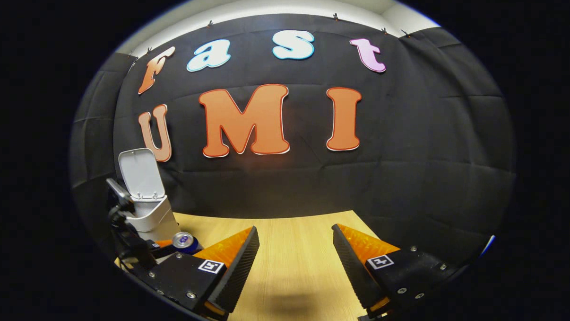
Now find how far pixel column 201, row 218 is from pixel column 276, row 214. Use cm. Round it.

41 cm

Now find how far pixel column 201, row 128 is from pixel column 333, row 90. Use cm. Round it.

58 cm

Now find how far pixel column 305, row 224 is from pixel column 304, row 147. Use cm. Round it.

39 cm

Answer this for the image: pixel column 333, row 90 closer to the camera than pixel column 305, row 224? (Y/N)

Y

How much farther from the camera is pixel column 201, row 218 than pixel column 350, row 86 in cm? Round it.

12 cm

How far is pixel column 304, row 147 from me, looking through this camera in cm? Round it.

59 cm

